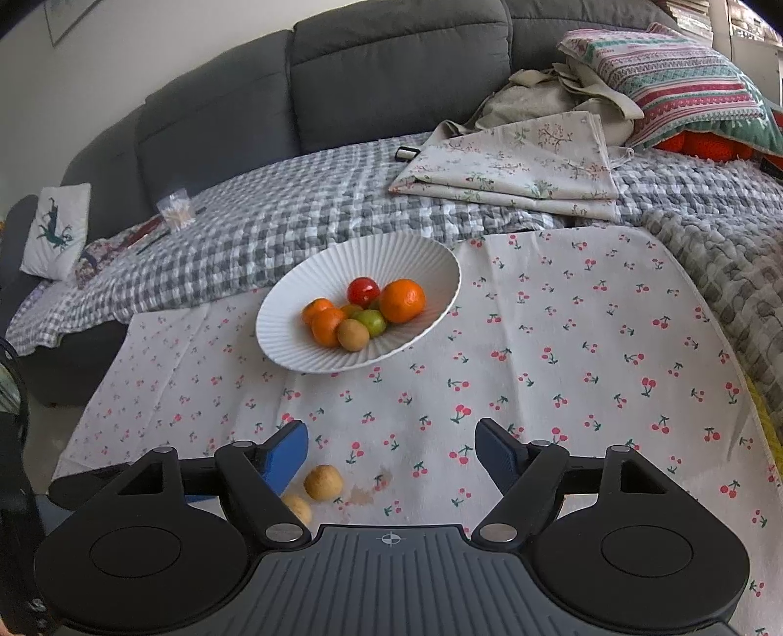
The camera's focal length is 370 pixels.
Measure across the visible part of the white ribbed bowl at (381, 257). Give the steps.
Actual size ≈ 21.0 cm
Opposite edges: (265, 352), (451, 252)
Apparent size = √((451 − 265)² + (352 − 252)²) = 211 px
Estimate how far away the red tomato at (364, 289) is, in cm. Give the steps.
Actual size ≈ 3.3 cm
Opposite edges: (351, 303), (373, 280)
Apparent size = √((373 − 351)² + (303 − 280)²) = 32 px
Depth = focal length × actual size / apparent size = 370 × 3.3 / 32 = 38.2 cm
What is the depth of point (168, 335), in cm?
47.8
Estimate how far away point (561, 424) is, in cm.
24.1
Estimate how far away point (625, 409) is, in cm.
22.8
